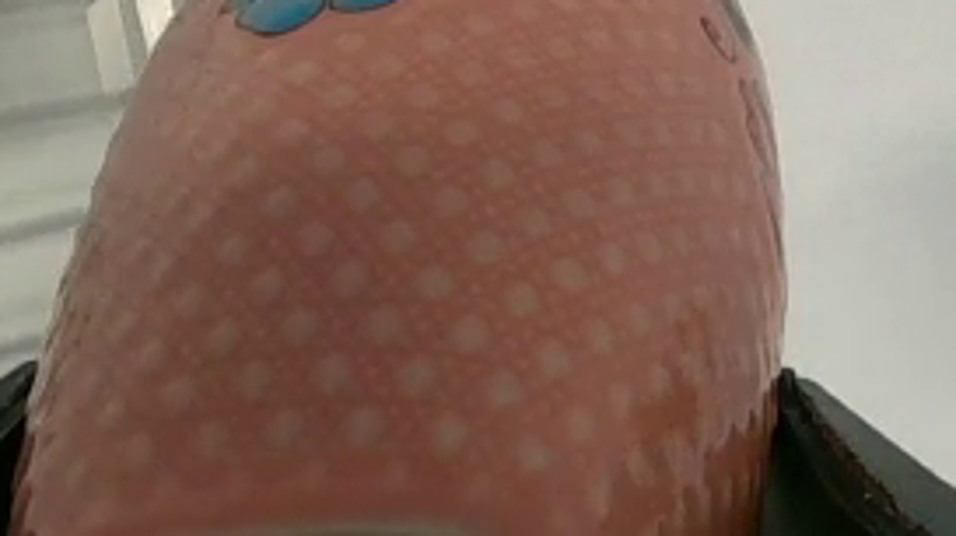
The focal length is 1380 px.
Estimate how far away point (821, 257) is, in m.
0.531
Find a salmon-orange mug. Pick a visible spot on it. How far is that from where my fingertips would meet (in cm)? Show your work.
Where the fingertips would meet: at (426, 400), depth ~ 14.9 cm
Salmon-orange mug: at (390, 509), depth ~ 9.1 cm
Forward = object depth - fingertip depth = 9.1 - 14.9 = -5.8 cm
Right of the fingertips ~ 0.0 cm
Down from the fingertips ~ 0.0 cm
Total distance = sqrt(forward**2 + right**2 + down**2) = sqrt((-5.8)**2 + 0.0**2 + 0.0**2) = 5.8 cm
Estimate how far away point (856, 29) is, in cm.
54.3
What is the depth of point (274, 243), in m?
0.108
